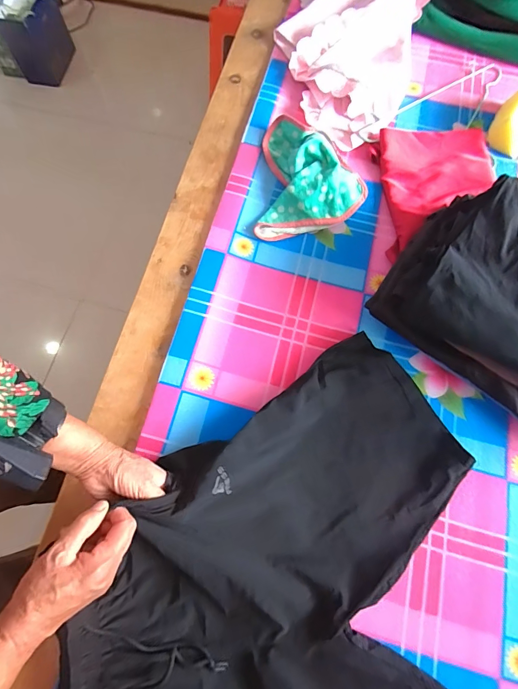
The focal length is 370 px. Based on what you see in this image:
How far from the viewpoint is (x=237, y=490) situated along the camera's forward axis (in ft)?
1.595

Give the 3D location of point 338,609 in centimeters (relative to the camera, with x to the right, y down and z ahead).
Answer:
(9.8, 32.7, 47.9)

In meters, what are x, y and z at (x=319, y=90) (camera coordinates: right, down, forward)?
(0.122, -0.511, 0.713)

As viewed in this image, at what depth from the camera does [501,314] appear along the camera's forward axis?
0.487 meters

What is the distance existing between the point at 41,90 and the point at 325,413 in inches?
74.23

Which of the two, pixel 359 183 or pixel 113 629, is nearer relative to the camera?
pixel 113 629

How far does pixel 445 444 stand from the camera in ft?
1.807

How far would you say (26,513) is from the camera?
1.138 m

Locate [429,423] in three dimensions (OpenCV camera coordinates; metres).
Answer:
(0.253, 0.116, 0.561)

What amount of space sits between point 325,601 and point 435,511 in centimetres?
19.0

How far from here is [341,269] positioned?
643 mm

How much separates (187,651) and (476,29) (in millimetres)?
1250

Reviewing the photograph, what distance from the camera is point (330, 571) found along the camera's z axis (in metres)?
0.501

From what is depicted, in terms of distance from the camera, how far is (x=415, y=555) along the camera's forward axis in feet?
1.735

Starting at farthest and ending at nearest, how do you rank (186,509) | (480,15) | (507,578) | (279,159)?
(480,15), (279,159), (507,578), (186,509)

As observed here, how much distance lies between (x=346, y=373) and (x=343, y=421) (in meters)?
0.073

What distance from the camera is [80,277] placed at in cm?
197.2

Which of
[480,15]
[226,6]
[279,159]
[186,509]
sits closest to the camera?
[186,509]

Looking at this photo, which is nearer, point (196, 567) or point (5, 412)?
point (5, 412)

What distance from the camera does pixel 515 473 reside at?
0.559 metres

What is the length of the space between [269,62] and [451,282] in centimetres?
60.2

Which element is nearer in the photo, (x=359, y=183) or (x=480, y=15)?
(x=359, y=183)

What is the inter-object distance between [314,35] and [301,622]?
1016 millimetres
